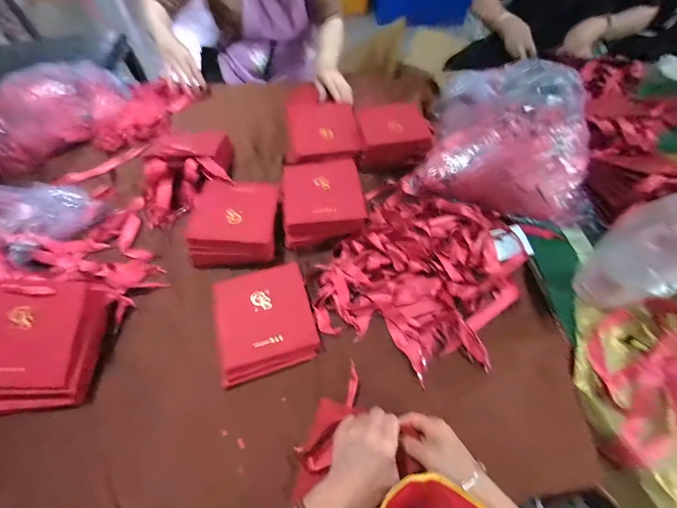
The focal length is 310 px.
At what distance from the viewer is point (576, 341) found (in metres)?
0.515

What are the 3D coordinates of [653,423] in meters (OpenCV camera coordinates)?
(0.454, 0.244, 0.447)

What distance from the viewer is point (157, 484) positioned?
456mm

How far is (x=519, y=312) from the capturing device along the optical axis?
569 mm

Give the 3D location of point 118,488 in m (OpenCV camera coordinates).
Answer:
(-0.310, 0.331, 0.438)

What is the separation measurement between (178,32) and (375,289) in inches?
97.31

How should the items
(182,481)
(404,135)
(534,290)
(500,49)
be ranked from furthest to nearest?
(500,49)
(404,135)
(534,290)
(182,481)

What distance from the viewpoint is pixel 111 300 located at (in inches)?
19.69

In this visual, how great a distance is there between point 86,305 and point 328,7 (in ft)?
3.465

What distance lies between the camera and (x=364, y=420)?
37.4 centimetres

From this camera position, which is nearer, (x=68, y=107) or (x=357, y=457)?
(x=357, y=457)

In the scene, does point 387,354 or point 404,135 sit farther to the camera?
point 404,135

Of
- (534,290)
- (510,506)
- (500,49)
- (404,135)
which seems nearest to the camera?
(510,506)

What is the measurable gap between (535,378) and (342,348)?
1.348 ft

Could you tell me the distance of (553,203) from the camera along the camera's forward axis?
0.600 m

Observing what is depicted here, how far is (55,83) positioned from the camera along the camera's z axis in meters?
0.689

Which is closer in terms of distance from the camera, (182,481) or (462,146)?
(182,481)

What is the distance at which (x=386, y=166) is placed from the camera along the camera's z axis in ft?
2.337

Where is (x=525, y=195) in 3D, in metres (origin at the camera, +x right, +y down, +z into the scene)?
(0.365, -0.114, 0.604)

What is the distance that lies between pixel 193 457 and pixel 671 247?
2.448 feet

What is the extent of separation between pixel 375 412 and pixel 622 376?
0.410 m

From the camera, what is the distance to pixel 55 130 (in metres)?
0.708

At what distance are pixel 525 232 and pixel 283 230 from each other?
0.478 m
